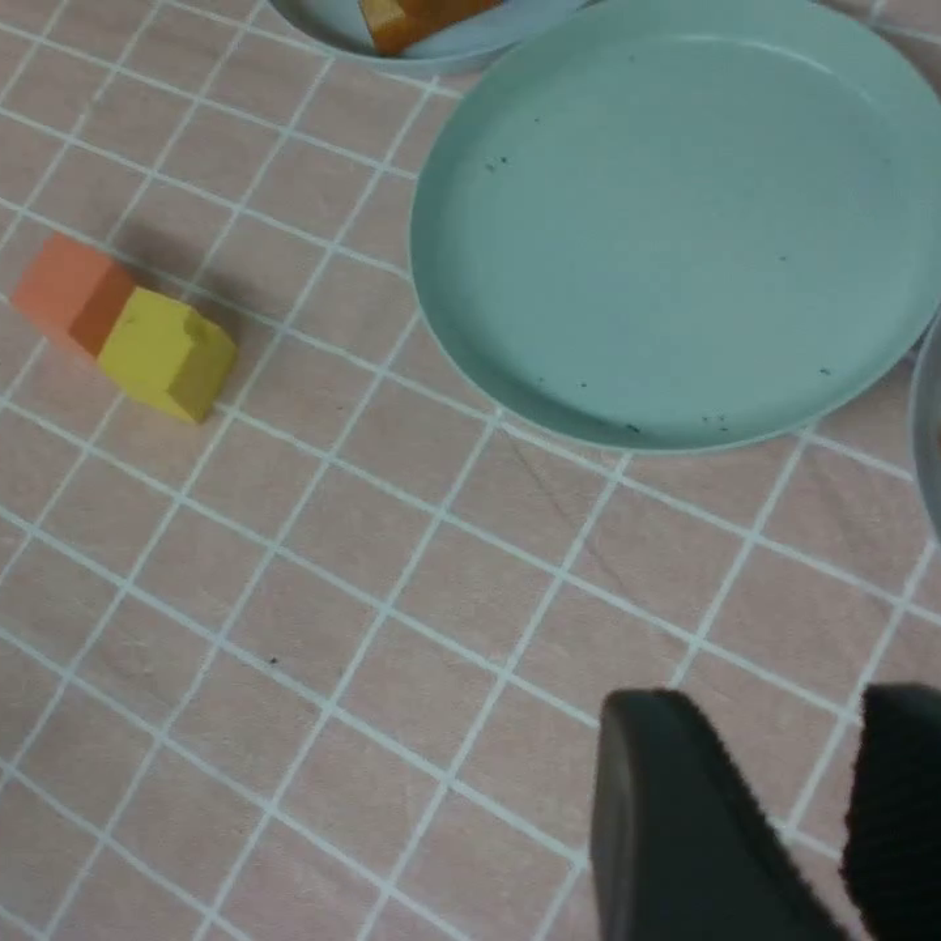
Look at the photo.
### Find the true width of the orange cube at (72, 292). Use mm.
Close to 43 mm.

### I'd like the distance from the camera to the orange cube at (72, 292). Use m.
Roughly 0.473 m.

